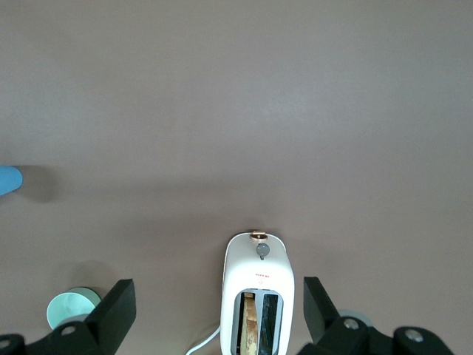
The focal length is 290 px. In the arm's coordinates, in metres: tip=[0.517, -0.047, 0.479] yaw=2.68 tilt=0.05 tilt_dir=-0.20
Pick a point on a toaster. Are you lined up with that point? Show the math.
Toaster: at (259, 296)
Spot straight below the gripper: (241, 177)
Gap right in the picture ≈ 0.034 m
Gap up in the picture ≈ -0.202 m
Picture right, in the arm's axes = (cos(yaw), sin(yaw)) = (cos(2.68), sin(2.68)) = (-0.895, 0.445)
Picture up, in the arm's axes = (-sin(yaw), cos(yaw)) = (-0.445, -0.895)
Move = gap right × picture right + gap up × picture up = 0.034 × (-0.895, 0.445) + (-0.202) × (-0.445, -0.895) = (0.059, 0.196) m
New position = tip + move = (0.517, -0.047) + (0.059, 0.196) = (0.576, 0.149) m
Distance to move = √(0.059² + 0.196²) = 0.205 m
Lined up (within 0.02 m)? 0.205 ≥ 0.02, so no
